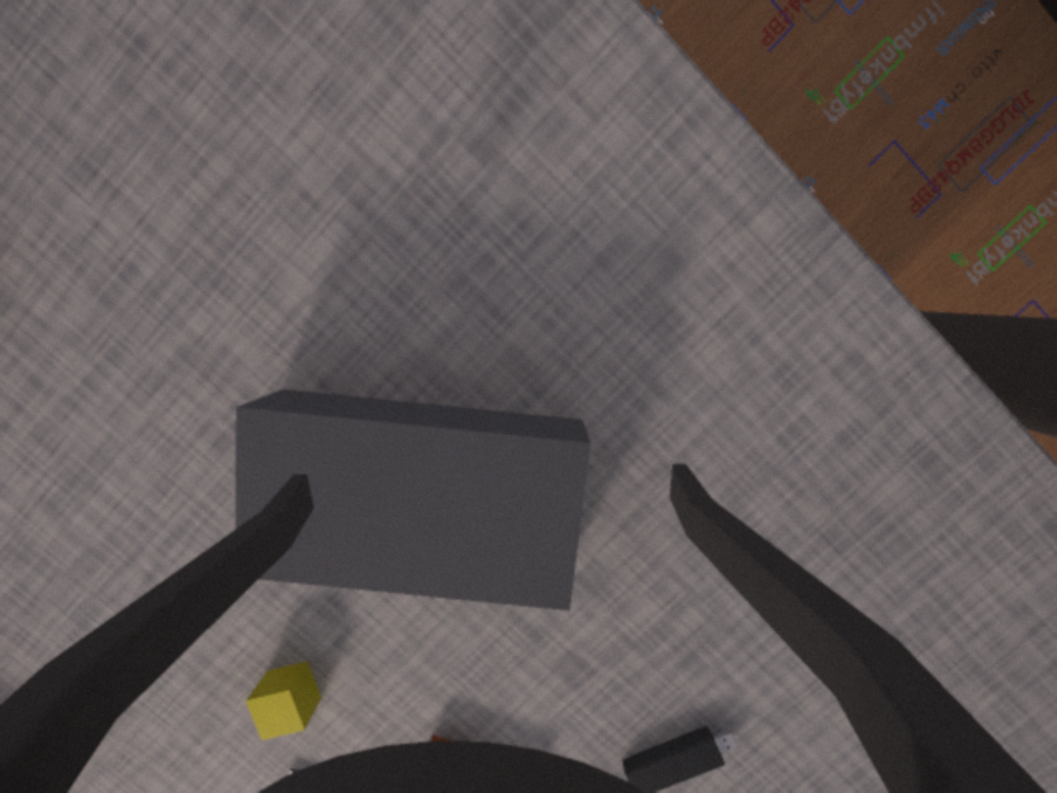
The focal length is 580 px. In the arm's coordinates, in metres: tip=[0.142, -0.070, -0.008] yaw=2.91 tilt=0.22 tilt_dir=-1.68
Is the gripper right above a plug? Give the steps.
Plug: pixel (677, 759)
Spot straight below the gripper: (494, 472)
Gap right in the image ≈ 0.064 m
Gap up in the image ≈ -0.124 m
Image right, in the arm's axes = (cos(yaw), sin(yaw)) = (cos(2.91), sin(2.91)) = (-0.973, 0.230)
Image up, in the arm's axes = (-sin(yaw), cos(yaw)) = (-0.230, -0.973)
Move = gap right × image right + gap up × image up = 0.064 × (-0.973, 0.230) + (-0.124) × (-0.230, -0.973) = (-0.034, 0.135) m
New position = tip + move = (0.142, -0.070) + (-0.034, 0.135) = (0.108, 0.065) m
Distance to move = √((-0.034)² + 0.135²) = 0.139 m
Lined up (within 0.02 m)? 0.139 ≥ 0.02, so no
